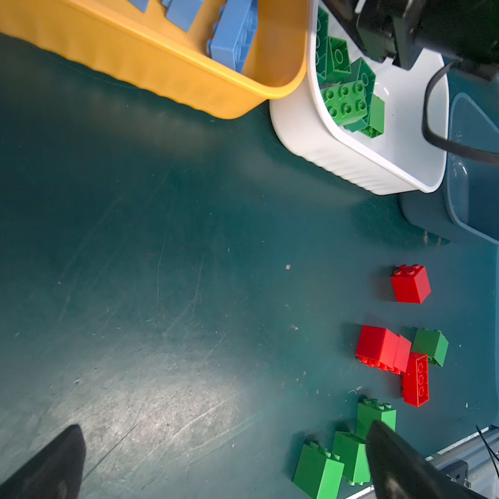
Q: Is the gripper going to be short of the blue lego seen at 233,30 even after moving 400 millimeters in the direction it points?
Options: Yes | No
A: No
Q: Break down the path from the hand to the green brick seen at 319,468 into its three gripper-frame parts.
Options: 99 millimeters left, 204 millimeters down, 106 millimeters forward | 99 millimeters right, 204 millimeters down, 106 millimeters forward | 99 millimeters right, 204 millimeters up, 106 millimeters forward | 99 millimeters left, 204 millimeters up, 106 millimeters forward
A: 99 millimeters right, 204 millimeters down, 106 millimeters forward
Q: How far does the hand have to reach forward to get level with the small green lego seen at 430,344?
Options: 142 millimeters | 258 millimeters | 468 millimeters | 78 millimeters
A: 258 millimeters
Q: Compute the lateral displacement of the blue lego seen at 233,30 from the center of the fingertips. I need it in millimeters.
A: 11 millimeters right
Q: Give me the side offset to the small green lego seen at 430,344, measured from the fingertips.
Options: 308 millimeters right | 308 millimeters left
A: 308 millimeters right
Q: Based on the wrist camera, what up or down move of the end effector aligns it with the blue lego seen at 233,30?
Options: 146 millimeters down | 146 millimeters up
A: 146 millimeters up
